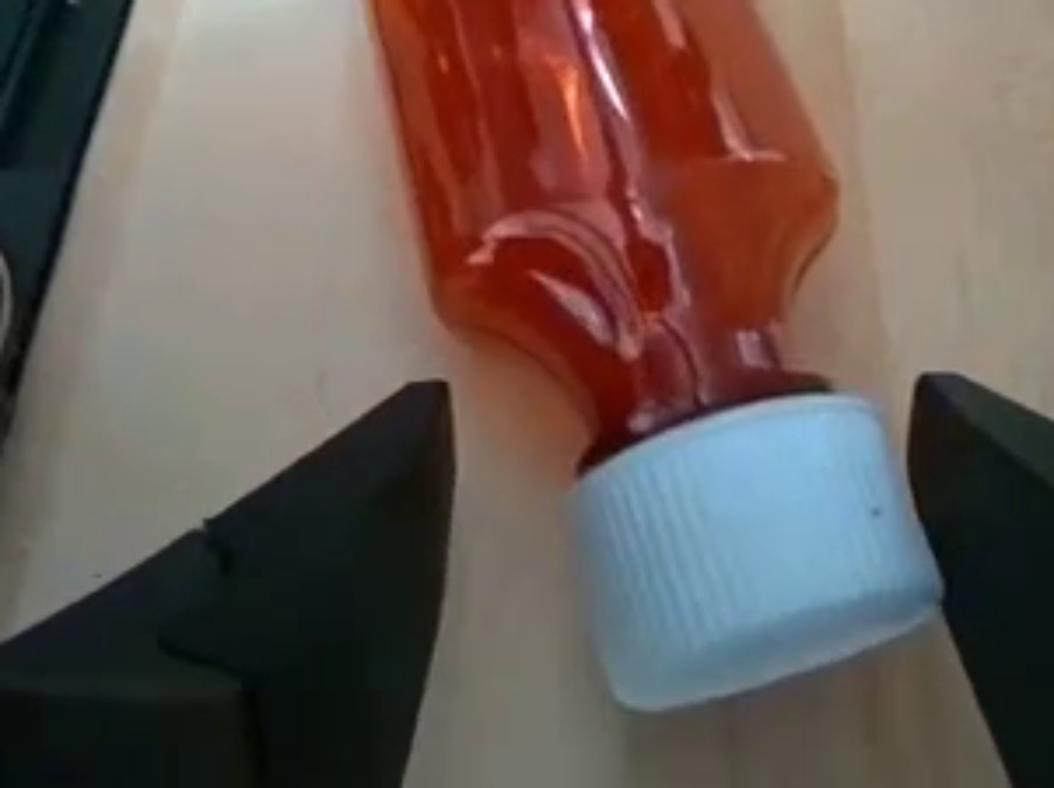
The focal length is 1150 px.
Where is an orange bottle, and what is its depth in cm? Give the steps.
Position in the image: (625, 190)
Opposite edges: (432, 281), (823, 157)
Span in the image = √((823 - 432)² + (281 - 157)²) = 410 px
Physical span ≈ 4.0 cm
Distance from the camera = focal length × physical span / span in the image = 1150 × 4.0 / 410 = 11.2 cm
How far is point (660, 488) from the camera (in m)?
0.09
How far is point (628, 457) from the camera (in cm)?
9.5
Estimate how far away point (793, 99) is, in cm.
11.9
